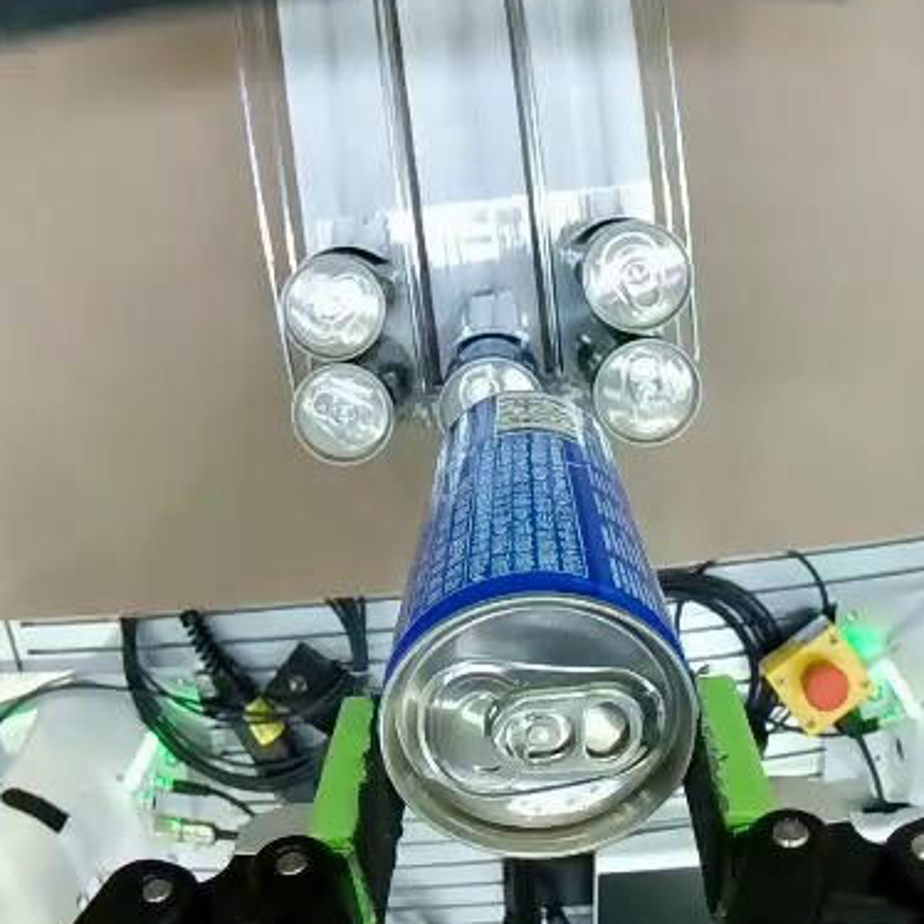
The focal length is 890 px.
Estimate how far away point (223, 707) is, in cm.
78.9
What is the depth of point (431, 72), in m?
0.492
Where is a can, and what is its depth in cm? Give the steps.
Location: (490, 364)
Opposite edges: (442, 390), (528, 354)
Size in pixels = √((528 - 442)² + (390 - 354)²) = 93 px
Actual size ≈ 4.7 cm
Depth = focal length · actual size / size in pixels = 890 · 4.7 / 93 = 45.0 cm
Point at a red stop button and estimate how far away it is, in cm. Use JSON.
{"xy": [826, 685], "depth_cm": 68.9}
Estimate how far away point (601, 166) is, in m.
0.509
